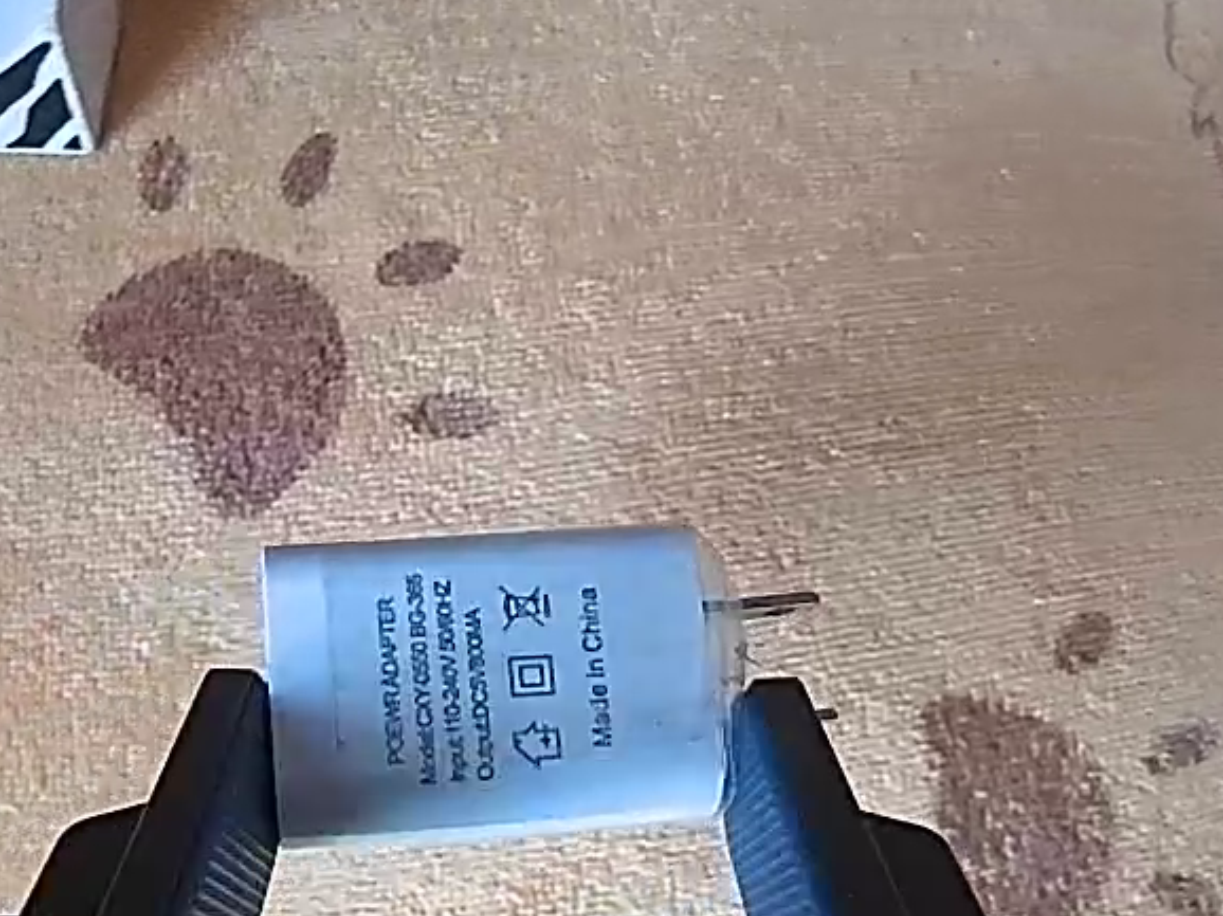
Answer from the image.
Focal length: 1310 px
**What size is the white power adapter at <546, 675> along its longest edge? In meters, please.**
0.045 metres

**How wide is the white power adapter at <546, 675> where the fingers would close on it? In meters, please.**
0.028 metres

